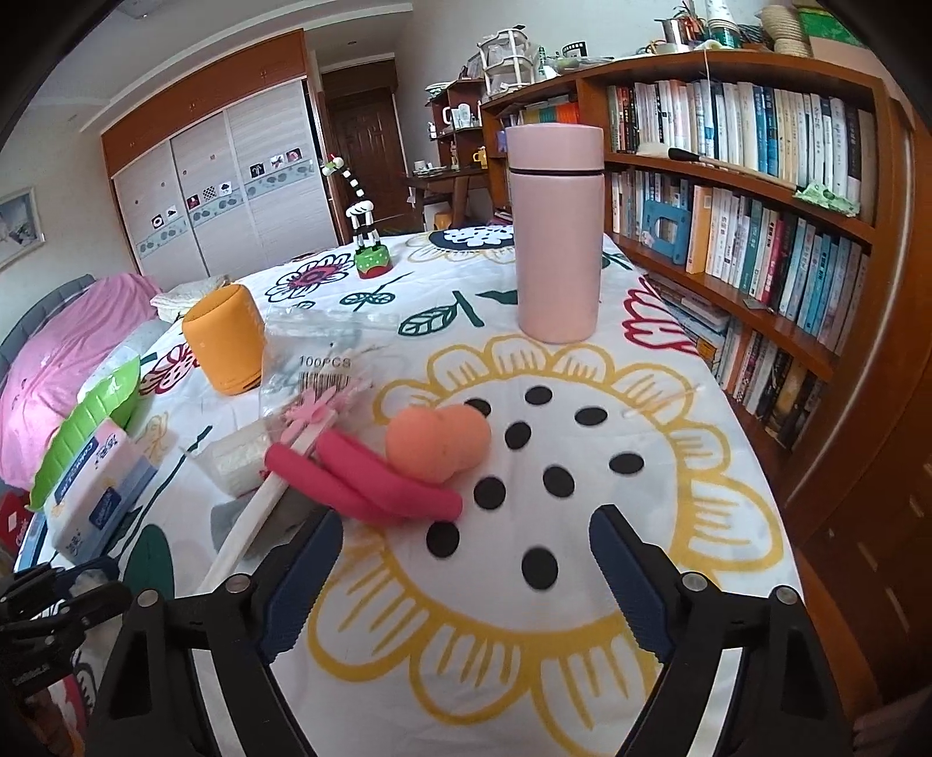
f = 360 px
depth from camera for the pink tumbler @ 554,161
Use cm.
I'd estimate 16.8 cm.

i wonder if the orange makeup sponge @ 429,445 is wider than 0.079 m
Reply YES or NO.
NO

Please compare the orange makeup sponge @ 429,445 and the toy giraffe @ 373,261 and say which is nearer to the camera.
The orange makeup sponge is closest.

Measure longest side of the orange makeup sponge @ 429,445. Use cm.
Around 5.1 cm, longest side.

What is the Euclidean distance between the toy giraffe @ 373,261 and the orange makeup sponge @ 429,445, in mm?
About 335 mm.

